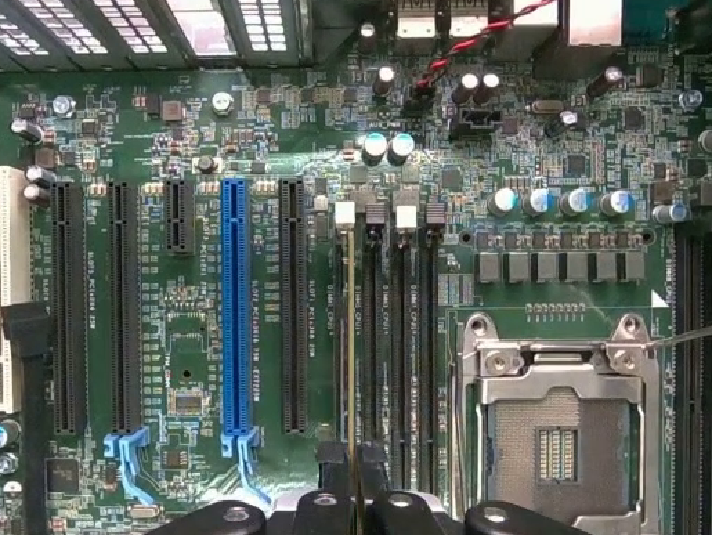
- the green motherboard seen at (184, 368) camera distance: 19.6 cm
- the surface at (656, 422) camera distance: 20.3 cm
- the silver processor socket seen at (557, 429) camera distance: 20.1 cm
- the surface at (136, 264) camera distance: 19.3 cm
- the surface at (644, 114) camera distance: 20.8 cm
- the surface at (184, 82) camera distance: 19.9 cm
